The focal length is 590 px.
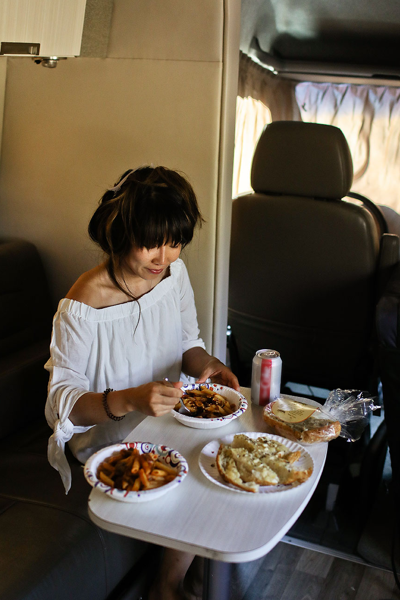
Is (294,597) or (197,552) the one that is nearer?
(197,552)

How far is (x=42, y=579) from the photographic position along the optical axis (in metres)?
1.38

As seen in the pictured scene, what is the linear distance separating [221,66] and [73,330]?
3.48 ft

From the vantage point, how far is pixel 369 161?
4512 mm

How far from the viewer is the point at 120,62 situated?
7.16 feet

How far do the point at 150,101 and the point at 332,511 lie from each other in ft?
5.91

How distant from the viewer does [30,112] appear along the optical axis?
2.38m

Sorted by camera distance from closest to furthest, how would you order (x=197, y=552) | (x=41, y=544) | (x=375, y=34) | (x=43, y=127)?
(x=197, y=552) < (x=41, y=544) < (x=43, y=127) < (x=375, y=34)

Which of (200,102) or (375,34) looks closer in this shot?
(200,102)

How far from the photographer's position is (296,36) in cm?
386

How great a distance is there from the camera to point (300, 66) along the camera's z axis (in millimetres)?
4153

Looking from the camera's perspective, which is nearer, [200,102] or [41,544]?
[41,544]

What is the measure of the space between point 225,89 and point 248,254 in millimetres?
1098

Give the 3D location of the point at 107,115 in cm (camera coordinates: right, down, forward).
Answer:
(-35, -69, 224)

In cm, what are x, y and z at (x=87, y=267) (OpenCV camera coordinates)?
(-45, -13, 237)

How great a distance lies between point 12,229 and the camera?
8.17ft

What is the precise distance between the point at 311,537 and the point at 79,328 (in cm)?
133

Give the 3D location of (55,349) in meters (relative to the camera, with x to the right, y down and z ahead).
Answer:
(-0.39, 0.13, 1.62)

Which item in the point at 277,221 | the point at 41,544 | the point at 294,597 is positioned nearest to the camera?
the point at 41,544

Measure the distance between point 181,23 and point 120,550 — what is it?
170cm

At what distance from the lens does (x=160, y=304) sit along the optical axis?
6.10 ft

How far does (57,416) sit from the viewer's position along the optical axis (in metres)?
1.59

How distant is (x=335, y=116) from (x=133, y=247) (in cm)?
340
